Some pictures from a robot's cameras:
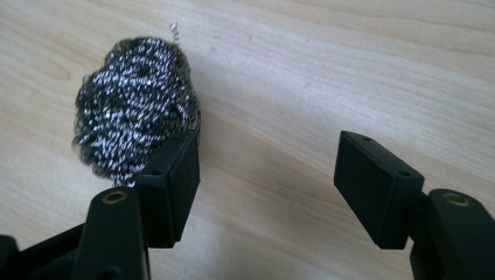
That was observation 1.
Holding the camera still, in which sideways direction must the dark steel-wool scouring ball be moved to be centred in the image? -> right
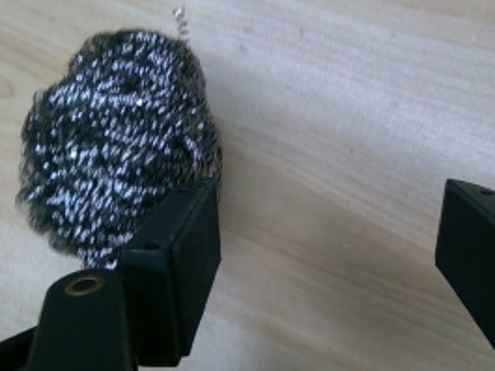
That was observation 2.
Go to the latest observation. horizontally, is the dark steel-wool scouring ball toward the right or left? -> left
